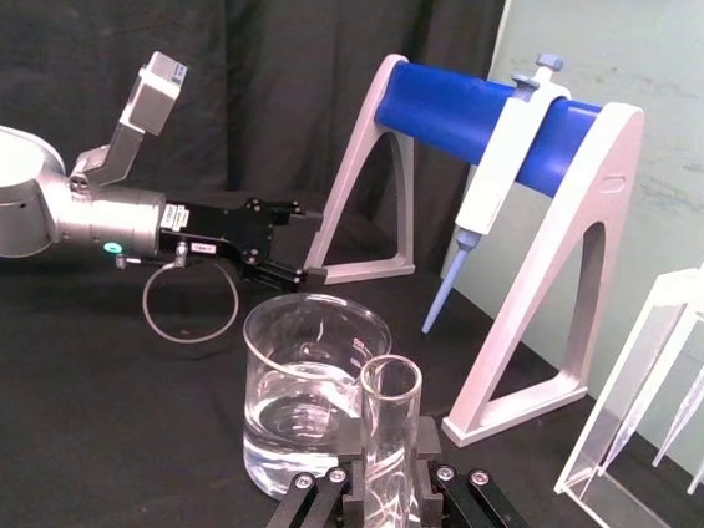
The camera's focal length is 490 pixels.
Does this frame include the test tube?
yes
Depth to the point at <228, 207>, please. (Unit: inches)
32.3
